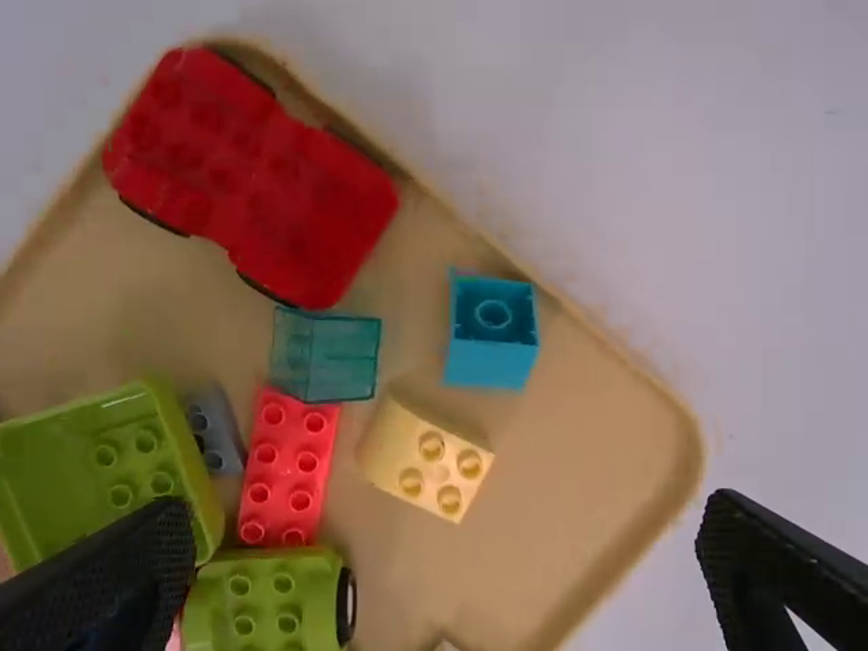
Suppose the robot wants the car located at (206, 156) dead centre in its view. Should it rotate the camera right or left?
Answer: Left
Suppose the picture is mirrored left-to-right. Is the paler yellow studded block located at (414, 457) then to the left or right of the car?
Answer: Left
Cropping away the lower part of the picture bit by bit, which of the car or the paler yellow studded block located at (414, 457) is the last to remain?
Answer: The car
